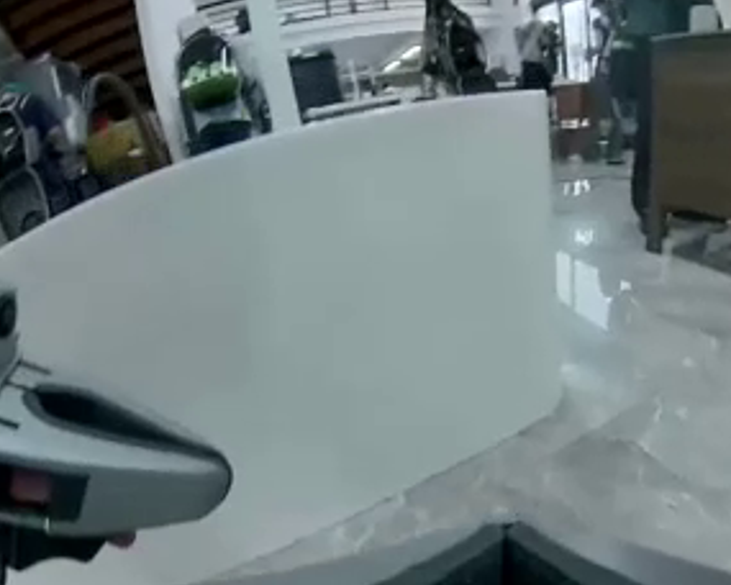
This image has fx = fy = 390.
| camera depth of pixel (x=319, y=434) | 554 millimeters |
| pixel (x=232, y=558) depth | 592 millimeters |
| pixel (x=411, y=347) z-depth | 544 millimeters |
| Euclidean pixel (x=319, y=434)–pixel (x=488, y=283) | 329 millimeters |
